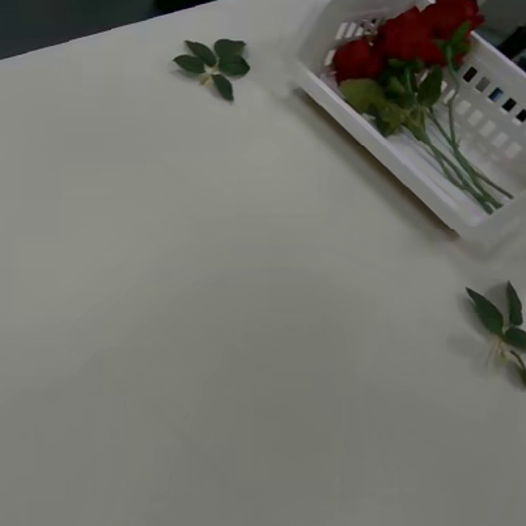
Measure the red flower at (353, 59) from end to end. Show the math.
True size ≈ 6.7 cm
Endpoints: (333, 63), (380, 56)
Size in the image = √((380 − 333)² + (63 − 56)²) = 48 px
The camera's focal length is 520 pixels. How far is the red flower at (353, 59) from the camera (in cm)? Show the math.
Distance = focal length × true size ÷ size in the image = 520 × 6.7 ÷ 48 = 72.6 cm
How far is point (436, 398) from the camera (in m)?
0.495
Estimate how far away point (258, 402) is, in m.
0.431
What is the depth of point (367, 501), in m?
0.412
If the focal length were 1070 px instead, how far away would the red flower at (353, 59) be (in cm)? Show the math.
Distance = focal length × true size ÷ size in the image = 1070 × 6.7 ÷ 48 = 149.4 cm
